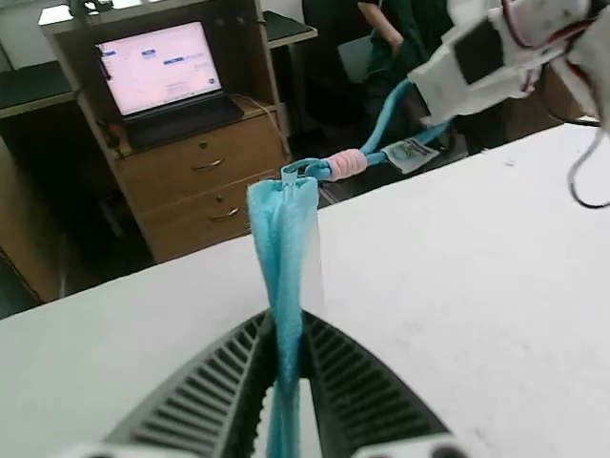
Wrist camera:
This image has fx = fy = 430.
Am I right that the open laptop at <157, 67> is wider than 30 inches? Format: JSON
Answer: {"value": false}
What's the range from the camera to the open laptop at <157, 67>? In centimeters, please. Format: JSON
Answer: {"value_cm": 129.6}
